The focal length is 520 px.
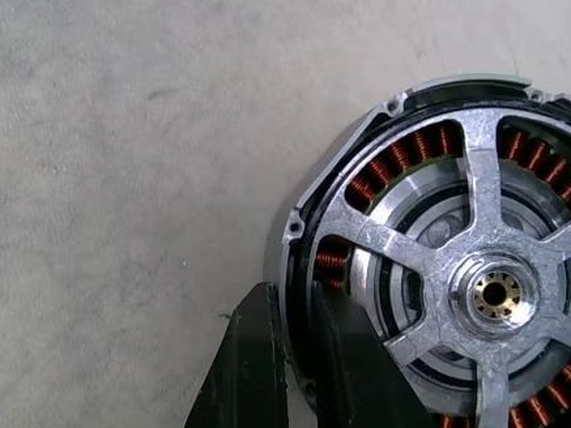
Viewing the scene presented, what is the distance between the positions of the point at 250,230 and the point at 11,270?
55mm

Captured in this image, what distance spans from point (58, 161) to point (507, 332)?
0.10m

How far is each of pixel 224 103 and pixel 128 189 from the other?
0.03m

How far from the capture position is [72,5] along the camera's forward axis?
0.12 m

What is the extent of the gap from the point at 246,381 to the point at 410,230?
47 mm

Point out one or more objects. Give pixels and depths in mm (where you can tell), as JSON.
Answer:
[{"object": "motor housing", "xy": [310, 189]}, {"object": "shiny spoked rotor", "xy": [497, 291], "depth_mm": 99}]

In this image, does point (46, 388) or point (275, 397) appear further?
point (46, 388)

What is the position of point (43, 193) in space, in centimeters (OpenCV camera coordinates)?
(-5.4, -0.5, 11.1)

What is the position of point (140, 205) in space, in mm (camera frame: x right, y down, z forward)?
(-34, -2, 117)

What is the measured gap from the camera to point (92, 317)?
0.363 feet

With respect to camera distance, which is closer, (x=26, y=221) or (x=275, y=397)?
(x=275, y=397)

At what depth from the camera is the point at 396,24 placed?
0.15m

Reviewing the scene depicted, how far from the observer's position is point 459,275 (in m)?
0.10

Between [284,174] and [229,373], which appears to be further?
[284,174]

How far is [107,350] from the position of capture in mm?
111

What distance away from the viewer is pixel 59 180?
0.11 meters

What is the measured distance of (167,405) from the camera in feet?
0.38

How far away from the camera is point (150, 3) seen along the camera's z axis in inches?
4.89
